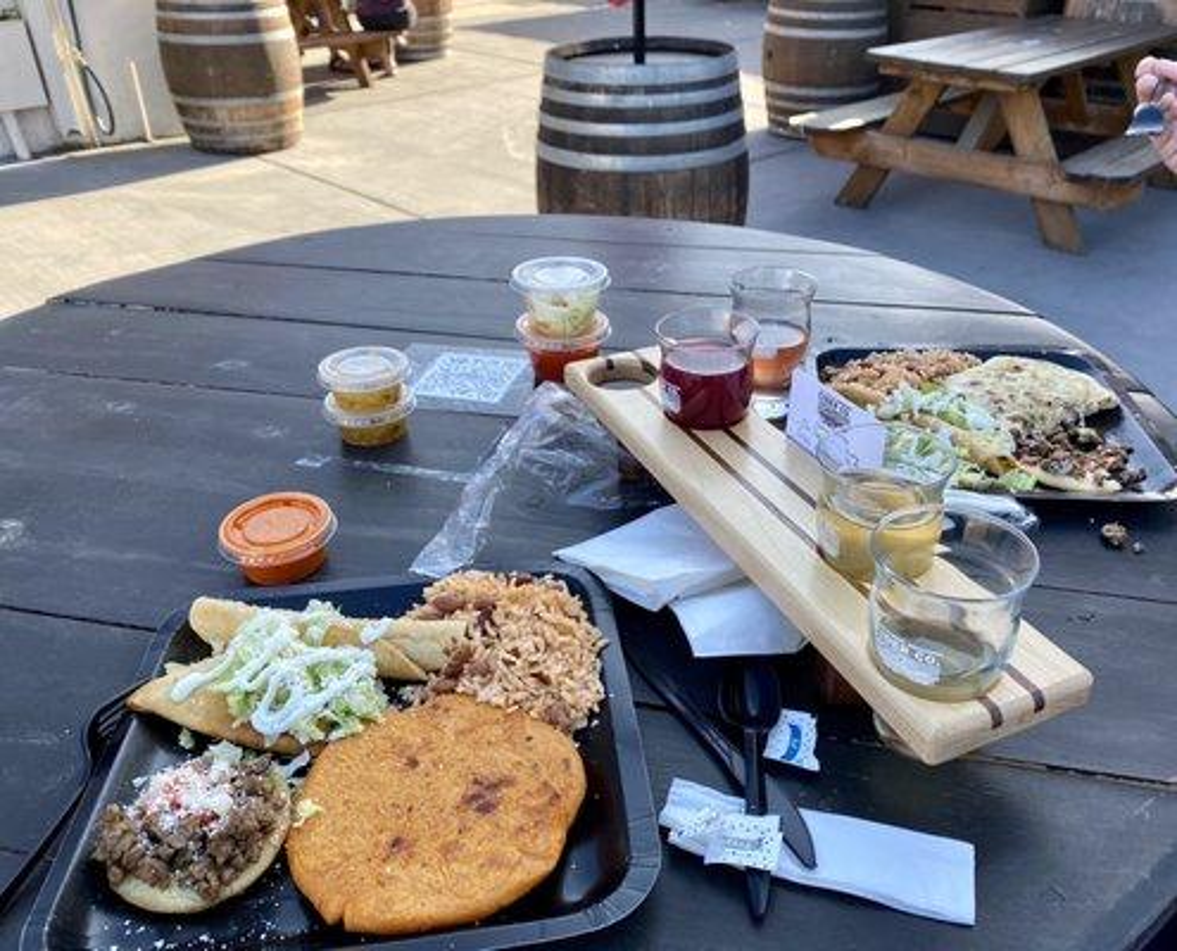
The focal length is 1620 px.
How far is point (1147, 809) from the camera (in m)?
0.782
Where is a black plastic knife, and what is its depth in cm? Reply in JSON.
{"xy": [726, 754], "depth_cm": 81.2}
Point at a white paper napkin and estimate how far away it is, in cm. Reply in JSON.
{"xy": [857, 857], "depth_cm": 75.8}
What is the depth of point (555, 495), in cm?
104.3
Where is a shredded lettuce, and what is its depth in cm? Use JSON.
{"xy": [293, 678], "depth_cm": 82.3}
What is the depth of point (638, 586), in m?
0.901
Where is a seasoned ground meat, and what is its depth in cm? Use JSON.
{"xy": [193, 826], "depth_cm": 75.8}
